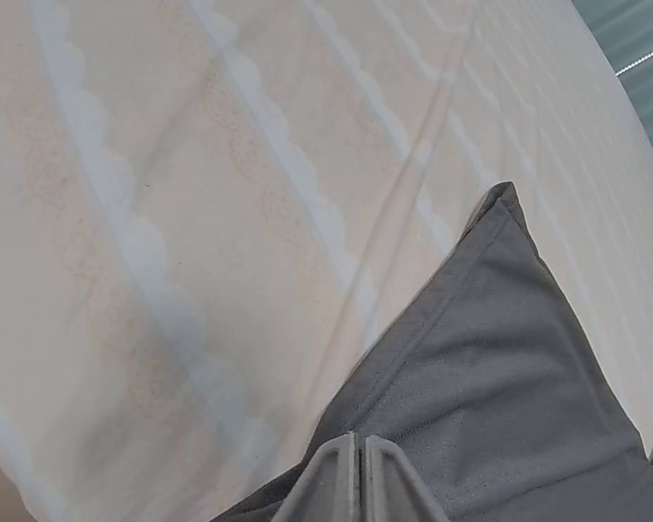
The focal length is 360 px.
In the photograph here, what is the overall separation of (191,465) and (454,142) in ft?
0.782

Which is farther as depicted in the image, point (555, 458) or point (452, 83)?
point (452, 83)

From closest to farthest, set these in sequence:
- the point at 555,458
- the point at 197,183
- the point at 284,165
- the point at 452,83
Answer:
1. the point at 197,183
2. the point at 284,165
3. the point at 555,458
4. the point at 452,83

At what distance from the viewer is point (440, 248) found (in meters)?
0.200

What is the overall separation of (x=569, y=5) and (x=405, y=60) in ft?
3.472

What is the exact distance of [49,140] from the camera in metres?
0.114

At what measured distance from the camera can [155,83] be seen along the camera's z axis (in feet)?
0.458

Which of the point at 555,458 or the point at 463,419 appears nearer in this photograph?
the point at 463,419

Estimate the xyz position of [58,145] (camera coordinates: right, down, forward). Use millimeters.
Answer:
(-101, -43, 115)

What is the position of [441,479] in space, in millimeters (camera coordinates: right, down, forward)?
(52, 103, 149)

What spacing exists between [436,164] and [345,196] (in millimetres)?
79

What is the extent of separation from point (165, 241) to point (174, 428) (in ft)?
0.218

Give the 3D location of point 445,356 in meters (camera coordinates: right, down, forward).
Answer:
(0.059, 0.048, 0.171)

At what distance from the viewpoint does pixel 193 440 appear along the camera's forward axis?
11.6 centimetres

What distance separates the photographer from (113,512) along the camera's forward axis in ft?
0.324

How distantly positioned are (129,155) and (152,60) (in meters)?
0.050

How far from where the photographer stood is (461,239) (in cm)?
20.9

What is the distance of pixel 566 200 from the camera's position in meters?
0.304

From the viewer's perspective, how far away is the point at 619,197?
16.39 inches

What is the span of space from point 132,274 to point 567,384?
0.860ft

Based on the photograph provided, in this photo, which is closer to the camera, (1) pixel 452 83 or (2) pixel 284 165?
(2) pixel 284 165

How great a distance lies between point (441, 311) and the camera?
0.180 metres

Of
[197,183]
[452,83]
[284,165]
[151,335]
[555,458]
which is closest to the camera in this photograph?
[151,335]
